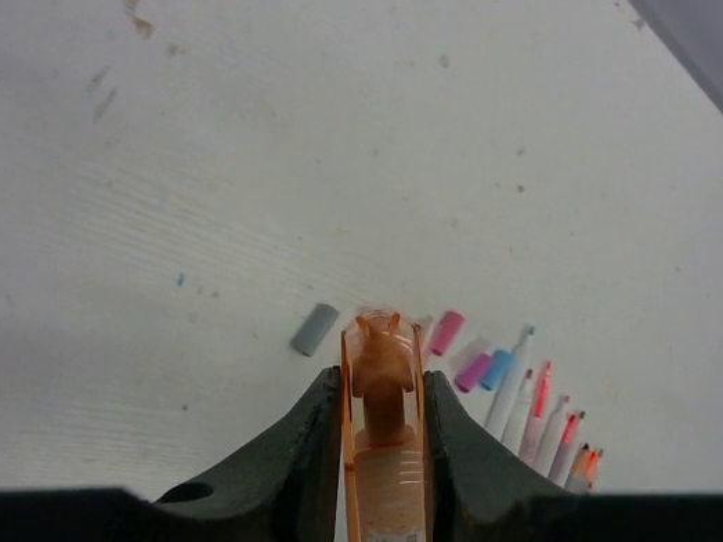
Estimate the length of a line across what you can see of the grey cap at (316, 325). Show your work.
Real size ≈ 3.1 cm
Endpoints: (299, 351), (330, 306)
Apparent size = sqrt((330 - 299)^2 + (351 - 306)^2) = 55 px
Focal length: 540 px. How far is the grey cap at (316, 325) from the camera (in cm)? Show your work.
Depth = focal length * real size / apparent size = 540 * 3.1 / 55 = 30.4 cm
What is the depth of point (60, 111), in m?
0.230
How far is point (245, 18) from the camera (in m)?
0.274
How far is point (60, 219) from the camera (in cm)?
23.3
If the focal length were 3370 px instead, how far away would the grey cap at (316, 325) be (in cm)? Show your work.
Depth = focal length * real size / apparent size = 3370 * 3.1 / 55 = 189.9 cm
